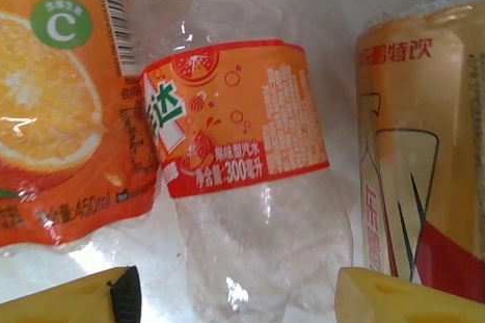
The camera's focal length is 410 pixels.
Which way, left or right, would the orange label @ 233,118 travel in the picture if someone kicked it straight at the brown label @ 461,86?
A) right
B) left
A)

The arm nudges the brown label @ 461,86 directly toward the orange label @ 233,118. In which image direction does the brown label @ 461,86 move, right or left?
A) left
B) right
A)

